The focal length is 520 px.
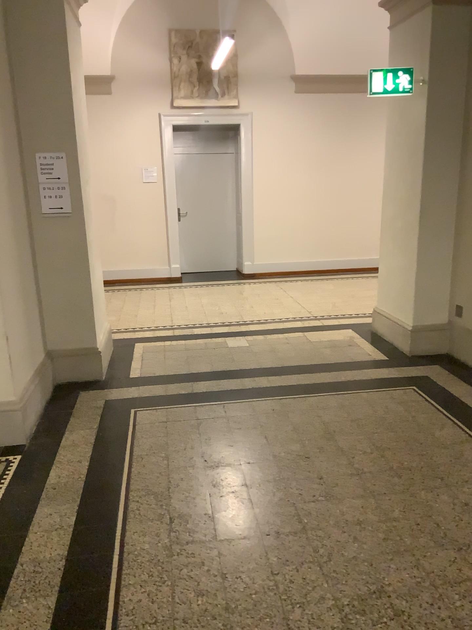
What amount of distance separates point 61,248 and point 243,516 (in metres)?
2.45

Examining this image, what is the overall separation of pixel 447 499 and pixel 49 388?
277 cm

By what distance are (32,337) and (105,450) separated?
1.04 metres

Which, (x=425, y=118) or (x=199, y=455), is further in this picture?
(x=425, y=118)

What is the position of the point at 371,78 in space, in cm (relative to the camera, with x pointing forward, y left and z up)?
(425, -111, 187)

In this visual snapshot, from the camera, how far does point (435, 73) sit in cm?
412

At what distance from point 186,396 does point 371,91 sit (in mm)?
2865

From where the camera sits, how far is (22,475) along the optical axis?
283 centimetres

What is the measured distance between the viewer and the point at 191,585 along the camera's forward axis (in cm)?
205

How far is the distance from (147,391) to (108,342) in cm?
119

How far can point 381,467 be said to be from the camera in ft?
9.25

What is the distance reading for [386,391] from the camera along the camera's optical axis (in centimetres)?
381

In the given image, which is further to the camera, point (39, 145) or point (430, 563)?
point (39, 145)

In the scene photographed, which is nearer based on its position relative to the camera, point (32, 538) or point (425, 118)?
point (32, 538)

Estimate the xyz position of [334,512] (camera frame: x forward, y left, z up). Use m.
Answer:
(2.46, -0.47, -0.96)

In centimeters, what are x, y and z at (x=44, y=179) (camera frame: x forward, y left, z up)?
(372, 136, 91)

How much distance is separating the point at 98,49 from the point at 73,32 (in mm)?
848

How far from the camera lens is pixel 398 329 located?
15.7 ft

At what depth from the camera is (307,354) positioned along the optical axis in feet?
15.1

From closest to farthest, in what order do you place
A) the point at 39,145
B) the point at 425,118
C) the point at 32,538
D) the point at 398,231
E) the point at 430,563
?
the point at 430,563, the point at 32,538, the point at 39,145, the point at 425,118, the point at 398,231

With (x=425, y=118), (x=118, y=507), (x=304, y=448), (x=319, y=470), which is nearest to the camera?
(x=118, y=507)

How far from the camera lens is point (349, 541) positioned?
7.43 ft

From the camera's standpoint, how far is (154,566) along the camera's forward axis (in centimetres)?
215
